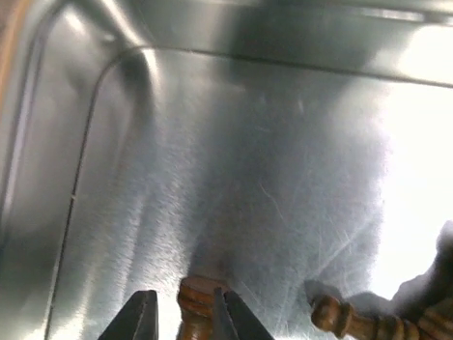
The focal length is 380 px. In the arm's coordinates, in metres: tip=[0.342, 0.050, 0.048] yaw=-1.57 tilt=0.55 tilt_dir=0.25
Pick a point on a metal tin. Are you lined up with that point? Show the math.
Metal tin: at (267, 128)
Going straight down, the gripper lands at: (195, 294)
Offset right in the picture: about 0.024 m
Offset up in the picture: about 0.054 m
Picture right, in the arm's axes = (cos(yaw), sin(yaw)) = (cos(-1.57), sin(-1.57)) = (0.001, -1.000)
Picture up, in the arm's axes = (-sin(yaw), cos(yaw)) = (1.000, 0.001)
Move = offset right * picture right + offset up * picture up = 0.024 * (0.001, -1.000) + 0.054 * (1.000, 0.001) = (0.054, -0.024) m
Target = tip + move = (0.342, 0.050) + (0.054, -0.024) = (0.396, 0.026) m
Distance to move = sqrt(0.054^2 + (-0.024)^2) = 0.059 m
Lined up (within 0.02 m)? 0.059 >= 0.02, so no
